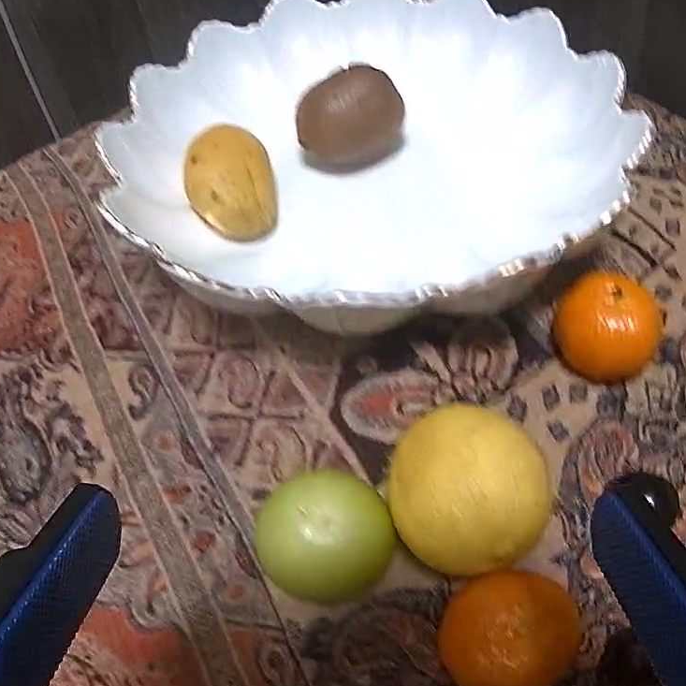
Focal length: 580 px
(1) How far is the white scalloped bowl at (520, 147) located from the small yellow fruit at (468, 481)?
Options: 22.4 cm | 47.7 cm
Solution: 22.4 cm
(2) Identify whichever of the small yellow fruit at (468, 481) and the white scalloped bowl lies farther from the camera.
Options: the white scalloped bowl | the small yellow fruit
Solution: the white scalloped bowl
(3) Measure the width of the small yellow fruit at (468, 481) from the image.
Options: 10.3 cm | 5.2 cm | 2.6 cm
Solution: 5.2 cm
